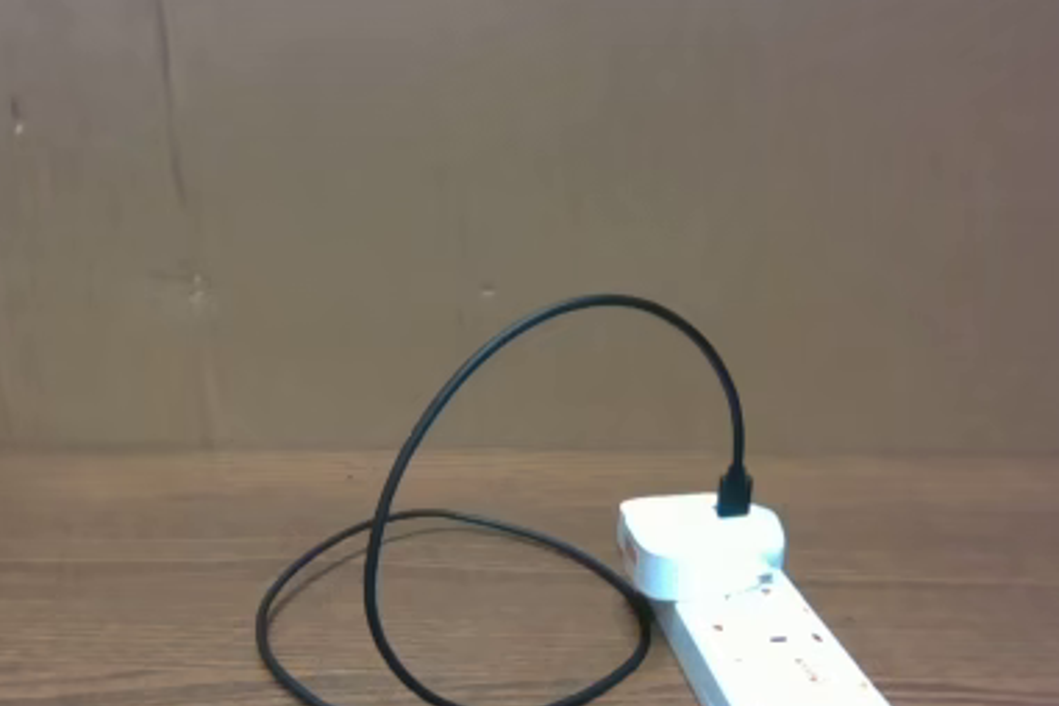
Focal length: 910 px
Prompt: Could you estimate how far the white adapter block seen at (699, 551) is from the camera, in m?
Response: 0.397 meters

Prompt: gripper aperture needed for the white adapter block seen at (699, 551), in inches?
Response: 1.8 inches

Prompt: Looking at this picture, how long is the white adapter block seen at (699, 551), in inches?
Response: 2.7 inches

